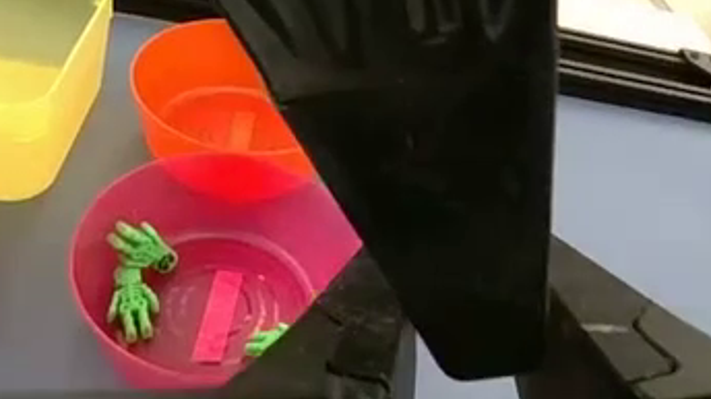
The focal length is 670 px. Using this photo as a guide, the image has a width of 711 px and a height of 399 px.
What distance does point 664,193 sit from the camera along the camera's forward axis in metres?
0.451

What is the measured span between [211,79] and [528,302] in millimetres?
369

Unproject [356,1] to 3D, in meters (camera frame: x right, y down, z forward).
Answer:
(0.000, -0.019, 0.064)

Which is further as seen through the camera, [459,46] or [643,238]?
[643,238]

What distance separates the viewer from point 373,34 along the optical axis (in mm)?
65

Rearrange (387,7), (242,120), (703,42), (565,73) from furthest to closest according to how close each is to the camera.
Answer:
1. (703,42)
2. (565,73)
3. (242,120)
4. (387,7)

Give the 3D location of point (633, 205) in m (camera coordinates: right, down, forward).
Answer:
(0.184, 0.004, 0.433)

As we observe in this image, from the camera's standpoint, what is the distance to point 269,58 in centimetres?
6.7

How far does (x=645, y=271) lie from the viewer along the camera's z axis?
0.392 m

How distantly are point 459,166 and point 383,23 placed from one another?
0.054 ft

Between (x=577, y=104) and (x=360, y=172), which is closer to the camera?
(x=360, y=172)

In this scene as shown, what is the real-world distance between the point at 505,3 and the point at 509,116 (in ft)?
0.037

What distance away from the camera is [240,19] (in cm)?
6.5

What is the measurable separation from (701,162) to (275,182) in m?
0.338

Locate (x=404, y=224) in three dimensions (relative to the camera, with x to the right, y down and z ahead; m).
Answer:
(0.005, 0.003, 0.072)

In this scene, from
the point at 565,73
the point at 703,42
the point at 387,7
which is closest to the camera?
the point at 387,7

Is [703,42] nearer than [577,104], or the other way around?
[577,104]

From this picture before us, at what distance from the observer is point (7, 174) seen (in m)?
0.316

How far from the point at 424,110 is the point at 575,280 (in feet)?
0.100

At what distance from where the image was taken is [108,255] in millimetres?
298

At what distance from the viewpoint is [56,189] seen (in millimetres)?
345

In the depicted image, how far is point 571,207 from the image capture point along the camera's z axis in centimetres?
41.9
